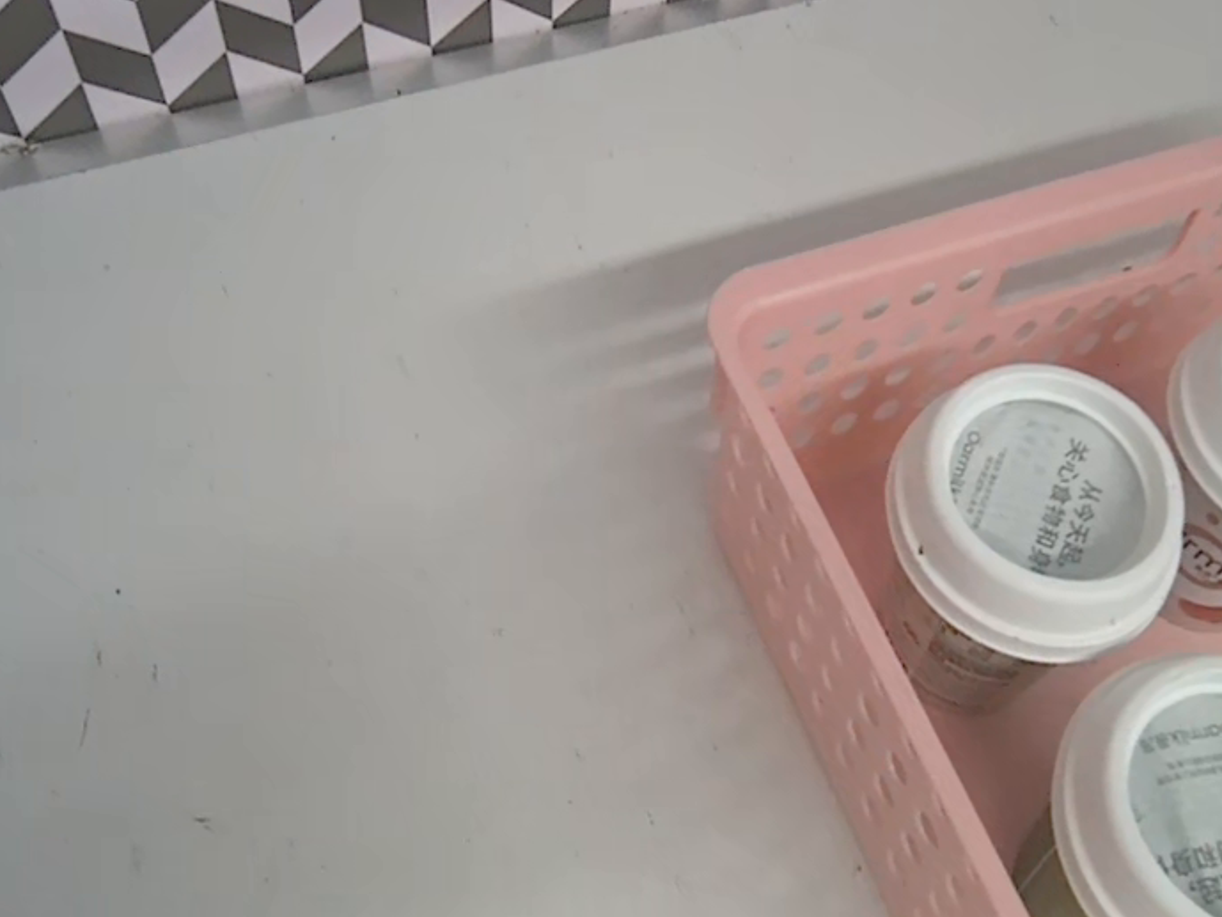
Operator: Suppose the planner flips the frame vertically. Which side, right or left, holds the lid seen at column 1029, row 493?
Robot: Right.
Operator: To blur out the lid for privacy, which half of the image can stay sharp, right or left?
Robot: Left.
